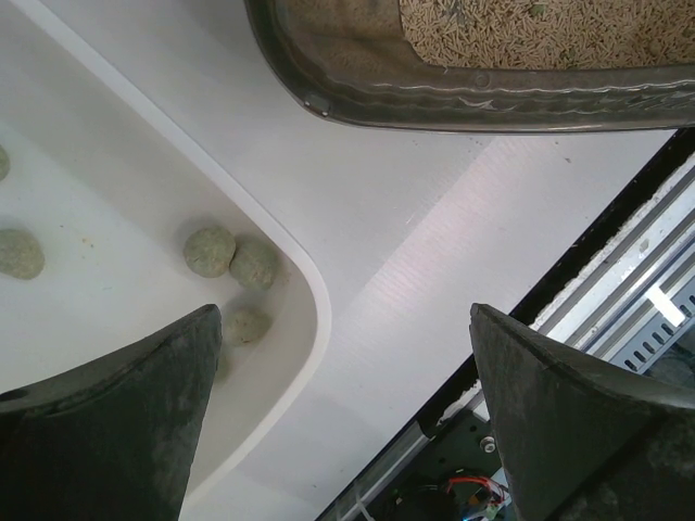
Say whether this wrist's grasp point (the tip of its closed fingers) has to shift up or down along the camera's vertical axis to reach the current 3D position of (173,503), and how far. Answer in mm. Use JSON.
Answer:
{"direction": "down", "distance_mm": 44}

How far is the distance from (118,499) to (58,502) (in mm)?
17

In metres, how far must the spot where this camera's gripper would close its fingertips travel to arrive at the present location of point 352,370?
0.20

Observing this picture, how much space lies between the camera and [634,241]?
342mm

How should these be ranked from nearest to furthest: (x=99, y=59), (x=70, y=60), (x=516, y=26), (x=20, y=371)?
1. (x=99, y=59)
2. (x=70, y=60)
3. (x=516, y=26)
4. (x=20, y=371)

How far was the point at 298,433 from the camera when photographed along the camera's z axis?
1.137 ft

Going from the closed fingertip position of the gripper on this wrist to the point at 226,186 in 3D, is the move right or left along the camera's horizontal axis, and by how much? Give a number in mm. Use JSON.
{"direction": "left", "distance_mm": 57}

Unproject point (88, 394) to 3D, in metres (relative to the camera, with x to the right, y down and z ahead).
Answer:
(-0.047, 0.024, 0.075)

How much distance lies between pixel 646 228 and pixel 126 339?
16.15 inches

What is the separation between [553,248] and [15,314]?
1.283 ft

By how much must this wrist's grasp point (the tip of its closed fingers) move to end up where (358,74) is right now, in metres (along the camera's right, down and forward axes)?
(0.006, -0.105, 0.046)

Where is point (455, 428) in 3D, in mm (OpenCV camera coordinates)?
(91, 145, 367)

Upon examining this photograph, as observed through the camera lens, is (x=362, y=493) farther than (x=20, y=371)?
Yes

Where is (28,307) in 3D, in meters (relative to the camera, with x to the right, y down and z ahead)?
(-0.216, 0.031, 0.280)

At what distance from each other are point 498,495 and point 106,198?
1.331 ft

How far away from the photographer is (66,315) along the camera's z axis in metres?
0.28

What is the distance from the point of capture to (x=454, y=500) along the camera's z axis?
0.37 m

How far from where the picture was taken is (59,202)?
0.26 meters

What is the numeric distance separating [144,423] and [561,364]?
0.09m

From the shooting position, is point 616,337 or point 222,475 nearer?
point 222,475

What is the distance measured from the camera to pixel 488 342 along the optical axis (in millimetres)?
131

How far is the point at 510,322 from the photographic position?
0.398 ft

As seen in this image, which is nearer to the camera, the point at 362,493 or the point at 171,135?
the point at 171,135

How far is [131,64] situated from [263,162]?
9.4 centimetres

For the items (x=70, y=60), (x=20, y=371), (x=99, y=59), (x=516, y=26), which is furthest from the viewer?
(x=20, y=371)

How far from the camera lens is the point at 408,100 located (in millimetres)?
210

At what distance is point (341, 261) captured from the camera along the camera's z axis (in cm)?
30.8
